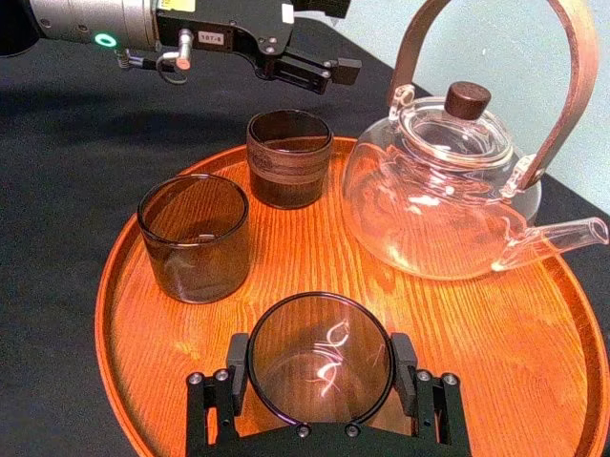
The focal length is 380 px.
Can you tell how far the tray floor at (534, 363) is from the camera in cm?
23.3 centimeters
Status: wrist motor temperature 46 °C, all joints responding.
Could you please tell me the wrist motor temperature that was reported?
The reported wrist motor temperature is 46 °C.
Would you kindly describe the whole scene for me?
A round wooden tray sits on a dark surface, holding a transparent teapot with a curved brown handle and three tinted cups. The nearest cup is between the black gripper fingers at the bottom of the view. Another robot arm with a black gripper and a green light reaches in from the upper left.
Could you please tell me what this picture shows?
The picture shows a clear teapot and three dark, see-through cups on a round orange-brown wooden tray, with one cup between the jaws of a gripper.
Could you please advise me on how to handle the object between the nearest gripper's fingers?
Grip it gently and evenly from both sides, as it looks breakable.
